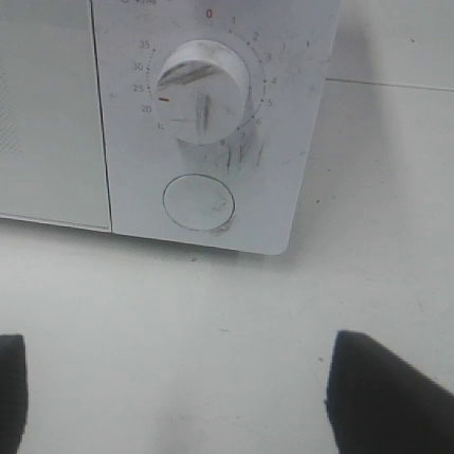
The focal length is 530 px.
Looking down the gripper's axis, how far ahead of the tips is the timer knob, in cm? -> 10.6 cm
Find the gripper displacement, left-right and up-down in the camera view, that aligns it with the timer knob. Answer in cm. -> Right by 1.2 cm and up by 5.1 cm
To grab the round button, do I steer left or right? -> Right
